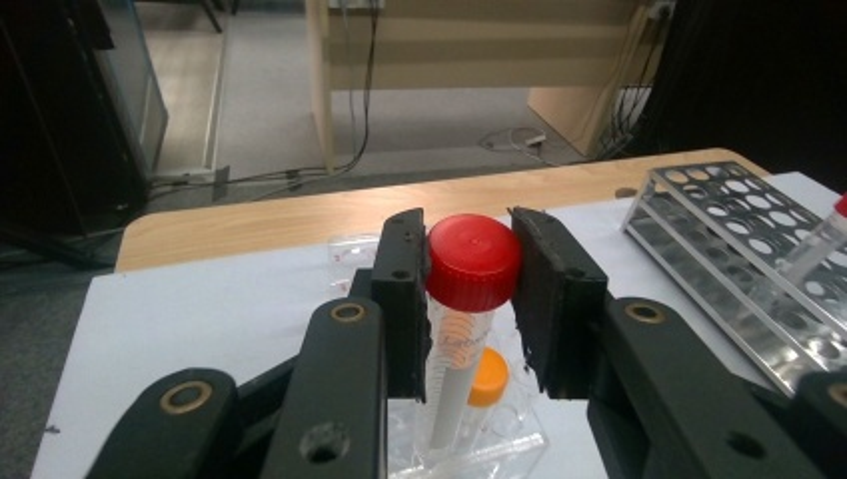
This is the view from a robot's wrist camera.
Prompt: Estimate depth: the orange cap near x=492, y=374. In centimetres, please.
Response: ~16.1 cm

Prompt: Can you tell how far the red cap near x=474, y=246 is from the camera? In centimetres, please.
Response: ~10.0 cm

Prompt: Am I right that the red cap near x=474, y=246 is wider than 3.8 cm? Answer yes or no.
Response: No

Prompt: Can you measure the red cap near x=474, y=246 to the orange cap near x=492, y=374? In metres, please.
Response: ~0.079 m

